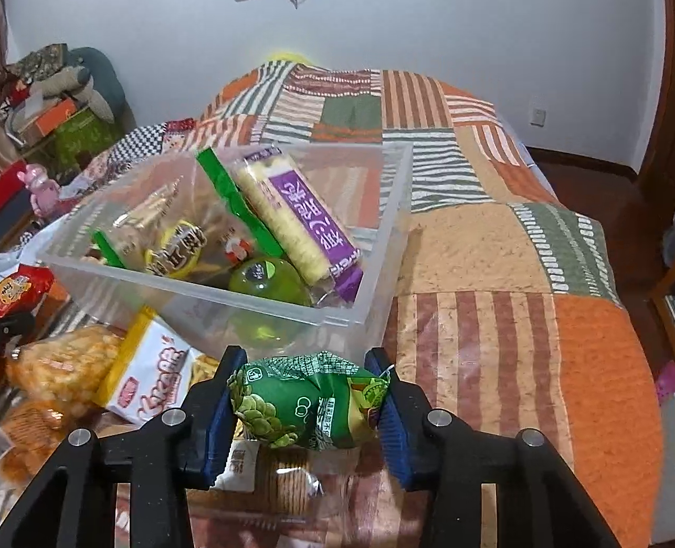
is the camera less than 300 cm away from pixel x=463, y=82 Yes.
Say the depth of pixel x=295, y=286. Approx. 17.5 cm.
What depth does the camera see pixel x=239, y=376 at? Approx. 9.3 cm.
camera to pixel x=116, y=422 distance pls Approx. 13.6 cm.
Distance of pixel x=414, y=59 from the lens? Approx. 120.1 cm.
